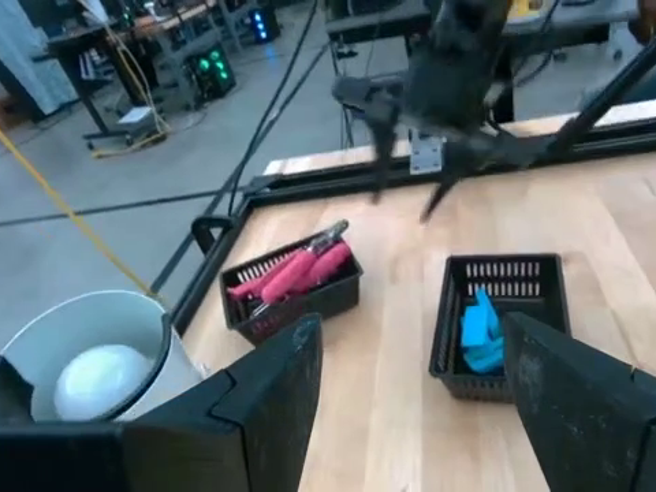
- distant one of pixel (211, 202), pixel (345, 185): pixel (211, 202)
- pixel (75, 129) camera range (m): 5.48
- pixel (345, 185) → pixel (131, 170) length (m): 3.76
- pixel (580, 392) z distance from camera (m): 0.07
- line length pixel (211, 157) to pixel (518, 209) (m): 3.46
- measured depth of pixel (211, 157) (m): 3.77
